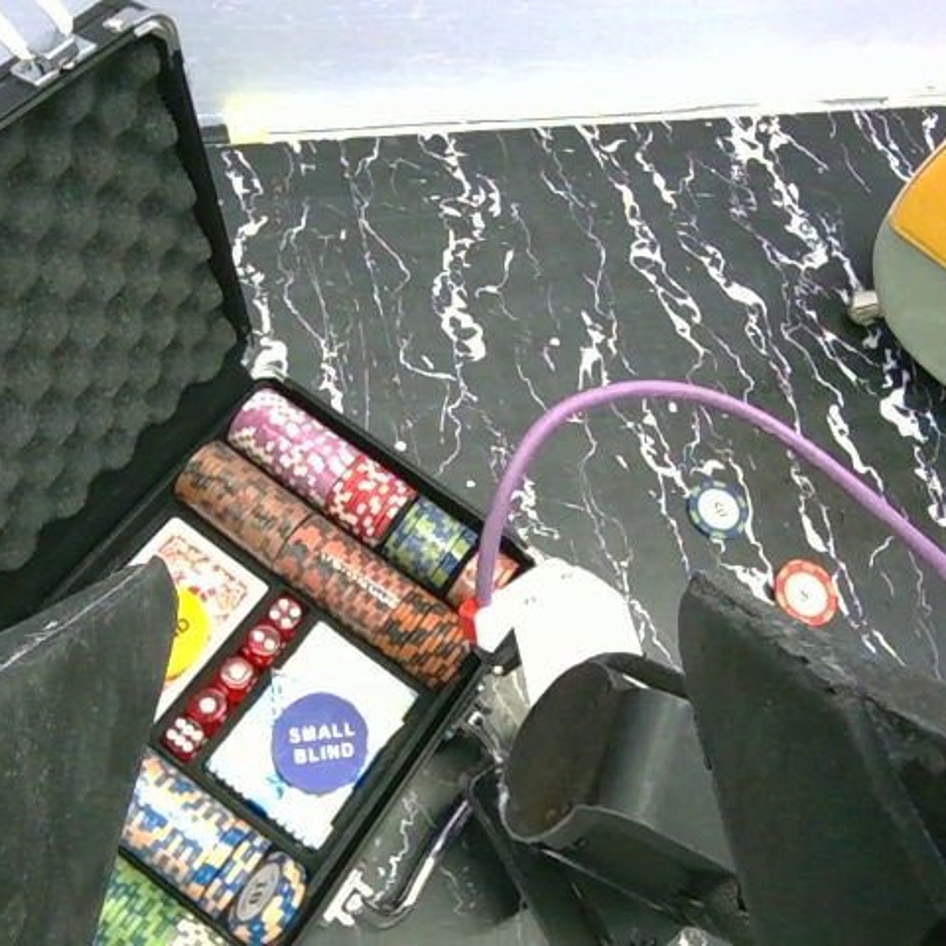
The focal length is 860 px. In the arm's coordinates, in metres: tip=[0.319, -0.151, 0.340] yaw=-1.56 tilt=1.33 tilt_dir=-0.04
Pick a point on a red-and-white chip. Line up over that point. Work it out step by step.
Red-and-white chip: at (807, 592)
Going straight down, the gripper lands at: (319, 778)
Gap right in the picture ≈ 0.295 m
Gap up in the picture ≈ 0.118 m
Picture right, in the arm's axes = (cos(yaw), sin(yaw)) = (cos(-1.56), sin(-1.56)) = (0.011, -1.000)
Picture up, in the arm's axes = (-sin(yaw), cos(yaw)) = (1.000, 0.011)
Move = gap right × picture right + gap up × picture up = 0.295 × (0.011, -1.000) + 0.118 × (1.000, 0.011) = (0.121, -0.294) m
Goal = tip + move = (0.319, -0.151) + (0.121, -0.294) = (0.440, -0.445) m
Distance to move = √(0.121² + (-0.294)²) = 0.318 m
Lined up to begin with (within 0.02 m)? 0.318 ≥ 0.02, so no
